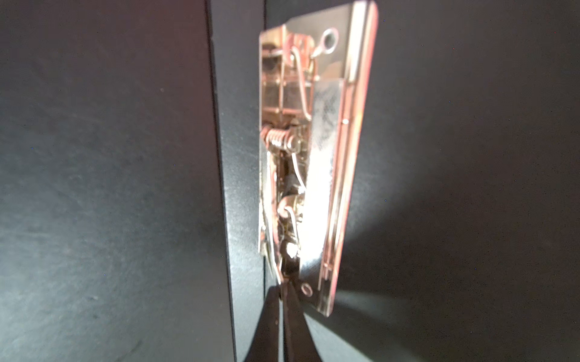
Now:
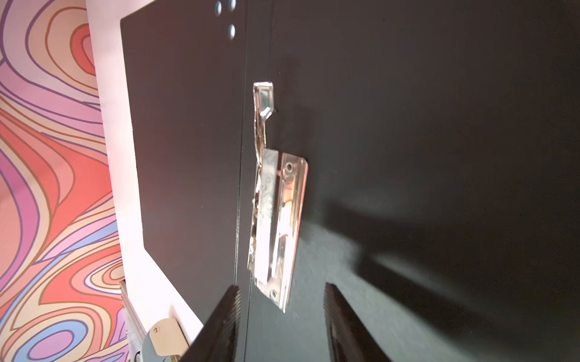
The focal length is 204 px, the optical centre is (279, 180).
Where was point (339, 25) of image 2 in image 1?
out of view
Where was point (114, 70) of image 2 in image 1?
out of view
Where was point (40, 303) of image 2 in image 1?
out of view
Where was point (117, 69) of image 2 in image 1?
out of view
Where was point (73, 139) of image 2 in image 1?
out of view
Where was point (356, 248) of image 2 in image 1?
moved
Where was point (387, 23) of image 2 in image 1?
out of view
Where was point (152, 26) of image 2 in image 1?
out of view
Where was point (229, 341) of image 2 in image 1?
on the gripper
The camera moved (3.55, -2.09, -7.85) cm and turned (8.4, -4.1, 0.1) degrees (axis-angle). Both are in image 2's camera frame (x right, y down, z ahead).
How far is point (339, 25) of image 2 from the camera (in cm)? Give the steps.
Match in image 1: out of view, so can't triangulate
Estimated depth ~ 8.9 cm
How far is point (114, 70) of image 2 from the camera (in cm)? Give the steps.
Match in image 1: out of view, so can't triangulate
Estimated depth ~ 31.1 cm
